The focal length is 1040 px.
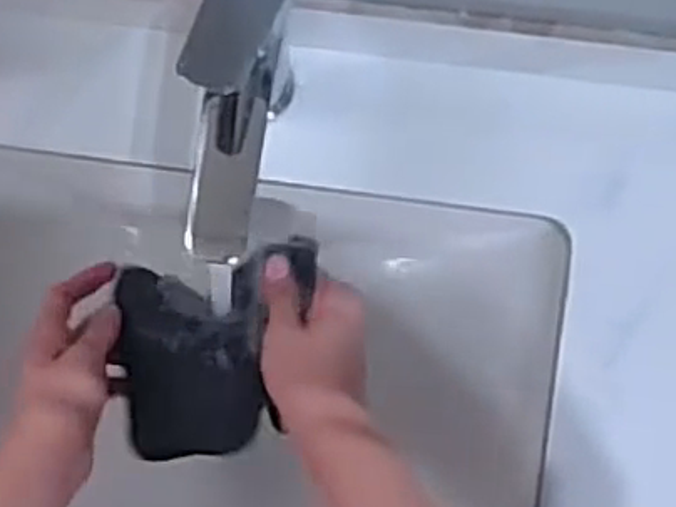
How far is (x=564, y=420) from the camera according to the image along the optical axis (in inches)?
27.09

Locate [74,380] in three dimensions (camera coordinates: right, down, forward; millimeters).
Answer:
(-156, 75, 596)

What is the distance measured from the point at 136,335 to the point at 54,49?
0.209 m

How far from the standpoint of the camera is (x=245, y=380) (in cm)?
64.2

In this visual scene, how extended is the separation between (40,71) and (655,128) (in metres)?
0.412

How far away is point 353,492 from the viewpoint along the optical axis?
21.89 inches

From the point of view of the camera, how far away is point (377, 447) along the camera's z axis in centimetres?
55.6

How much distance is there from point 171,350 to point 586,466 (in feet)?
0.917

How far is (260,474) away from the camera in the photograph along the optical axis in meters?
0.738

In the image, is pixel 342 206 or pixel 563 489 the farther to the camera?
pixel 342 206

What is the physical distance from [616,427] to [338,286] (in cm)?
21.2

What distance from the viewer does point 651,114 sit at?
2.362ft

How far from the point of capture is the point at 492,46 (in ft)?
2.356

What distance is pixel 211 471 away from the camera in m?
0.739

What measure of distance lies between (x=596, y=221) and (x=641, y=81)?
95mm

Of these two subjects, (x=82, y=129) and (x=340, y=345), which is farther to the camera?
(x=82, y=129)

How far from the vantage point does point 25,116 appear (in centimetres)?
69.7

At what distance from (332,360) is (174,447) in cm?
11.6

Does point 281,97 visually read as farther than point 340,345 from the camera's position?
Yes

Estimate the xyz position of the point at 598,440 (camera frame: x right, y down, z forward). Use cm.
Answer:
(16.8, 12.3, 69.0)

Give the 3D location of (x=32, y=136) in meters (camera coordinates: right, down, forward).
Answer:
(-0.208, -0.080, 0.696)
